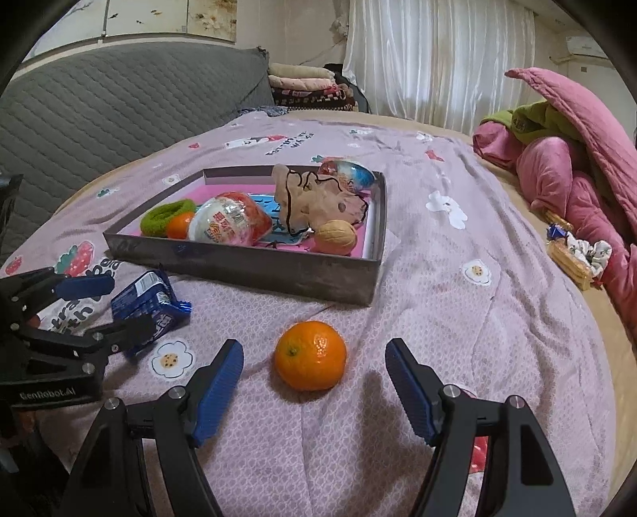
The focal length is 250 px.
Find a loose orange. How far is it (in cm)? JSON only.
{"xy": [311, 355], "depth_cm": 11.5}
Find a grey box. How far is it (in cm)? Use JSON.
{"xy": [279, 271], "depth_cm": 16.9}
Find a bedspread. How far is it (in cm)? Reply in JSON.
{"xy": [458, 318], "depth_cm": 16.0}
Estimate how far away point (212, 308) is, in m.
0.17
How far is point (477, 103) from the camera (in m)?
1.70
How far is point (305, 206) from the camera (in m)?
0.20
